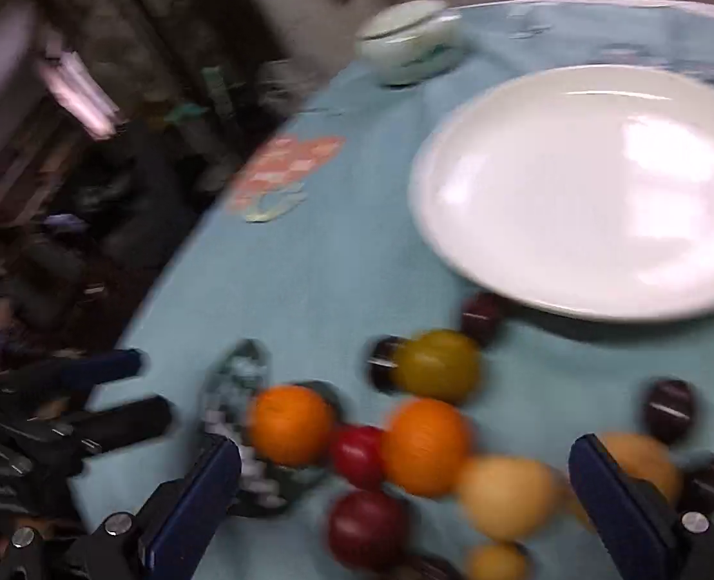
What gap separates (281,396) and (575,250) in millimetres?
182

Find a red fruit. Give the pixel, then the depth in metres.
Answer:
(357, 455), 0.175 metres

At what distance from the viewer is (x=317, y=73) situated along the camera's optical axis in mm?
1027

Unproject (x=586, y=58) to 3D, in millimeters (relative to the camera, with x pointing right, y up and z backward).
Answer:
(230, 254, -315)

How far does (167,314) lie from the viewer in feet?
1.27

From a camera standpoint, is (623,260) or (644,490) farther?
(623,260)

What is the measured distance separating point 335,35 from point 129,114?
66.59 inches

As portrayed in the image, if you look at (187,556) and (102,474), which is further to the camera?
(102,474)

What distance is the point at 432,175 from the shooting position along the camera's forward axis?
26.2 centimetres

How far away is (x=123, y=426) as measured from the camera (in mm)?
123

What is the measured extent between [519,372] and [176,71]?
6.613 feet

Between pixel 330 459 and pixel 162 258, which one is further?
pixel 162 258

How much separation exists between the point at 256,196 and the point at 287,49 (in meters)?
1.40

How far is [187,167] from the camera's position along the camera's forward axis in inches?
105.51

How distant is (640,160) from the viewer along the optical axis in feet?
0.69

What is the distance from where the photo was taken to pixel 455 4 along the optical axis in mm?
941

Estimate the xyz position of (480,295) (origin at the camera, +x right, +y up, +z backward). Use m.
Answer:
(0.063, -0.002, -0.196)

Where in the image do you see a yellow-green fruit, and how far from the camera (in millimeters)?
[439, 364], 172 millimeters

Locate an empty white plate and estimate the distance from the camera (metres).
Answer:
(605, 190), 0.211 metres

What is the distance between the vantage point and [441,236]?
0.22 m
